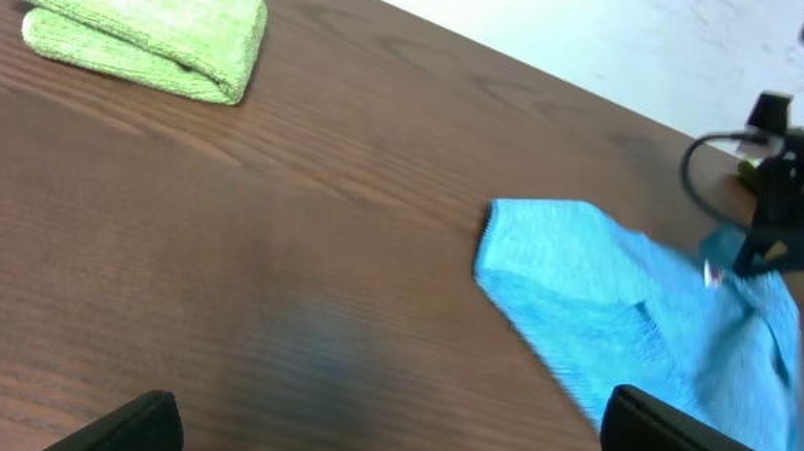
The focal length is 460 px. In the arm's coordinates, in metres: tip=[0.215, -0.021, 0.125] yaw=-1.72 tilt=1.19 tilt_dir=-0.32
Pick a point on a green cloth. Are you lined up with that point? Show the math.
Green cloth: at (170, 39)
Spot straight below the gripper: below the picture
Offset right in the picture ≈ -0.110 m
Offset up in the picture ≈ 0.263 m
Picture right, in the arm's axes = (cos(yaw), sin(yaw)) = (cos(-1.72), sin(-1.72)) = (-0.149, -0.989)
Picture up, in the arm's axes = (-sin(yaw), cos(yaw)) = (0.989, -0.149)
Move = offset right × picture right + offset up × picture up = -0.110 × (-0.149, -0.989) + 0.263 × (0.989, -0.149) = (0.276, 0.070) m
New position = tip + move = (0.215, -0.021) + (0.276, 0.070) = (0.491, 0.049) m
Distance to move = √(0.276² + 0.070²) = 0.285 m
Lined up (within 0.02 m)? 0.285 ≥ 0.02, so no
